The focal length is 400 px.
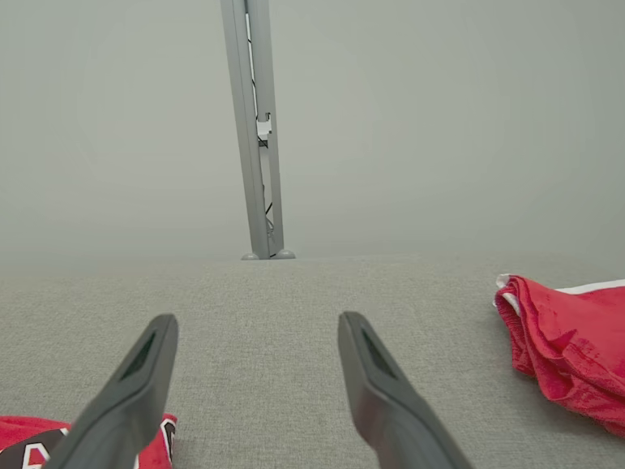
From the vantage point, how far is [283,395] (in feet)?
0.915

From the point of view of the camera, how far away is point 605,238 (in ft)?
2.726

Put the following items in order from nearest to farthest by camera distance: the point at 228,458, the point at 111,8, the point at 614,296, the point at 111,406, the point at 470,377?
the point at 111,406 < the point at 228,458 < the point at 470,377 < the point at 614,296 < the point at 111,8

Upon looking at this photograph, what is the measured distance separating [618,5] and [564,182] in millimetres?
267

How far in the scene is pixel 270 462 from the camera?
230mm

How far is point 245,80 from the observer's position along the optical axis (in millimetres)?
706

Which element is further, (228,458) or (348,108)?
(348,108)

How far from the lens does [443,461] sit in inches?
2.56

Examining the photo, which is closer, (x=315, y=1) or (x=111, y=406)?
(x=111, y=406)

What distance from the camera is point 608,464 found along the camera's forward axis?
243 millimetres

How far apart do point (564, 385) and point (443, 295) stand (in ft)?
0.530

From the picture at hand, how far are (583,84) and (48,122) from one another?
2.996 feet

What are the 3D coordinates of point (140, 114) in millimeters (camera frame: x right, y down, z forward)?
(-310, -216, 712)

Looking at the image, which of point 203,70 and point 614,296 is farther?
point 203,70

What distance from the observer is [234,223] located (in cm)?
79.9

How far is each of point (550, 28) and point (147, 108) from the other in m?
0.653

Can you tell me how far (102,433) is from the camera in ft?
0.203

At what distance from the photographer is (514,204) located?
802 millimetres

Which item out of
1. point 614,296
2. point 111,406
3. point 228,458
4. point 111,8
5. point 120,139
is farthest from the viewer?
point 120,139

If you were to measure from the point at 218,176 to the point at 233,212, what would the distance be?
0.076m

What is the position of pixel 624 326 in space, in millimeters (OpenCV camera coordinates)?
(223, 67, 310)

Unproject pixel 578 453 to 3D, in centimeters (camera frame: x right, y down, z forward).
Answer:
(16.2, 13.4, 24.9)

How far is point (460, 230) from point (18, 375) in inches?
29.79
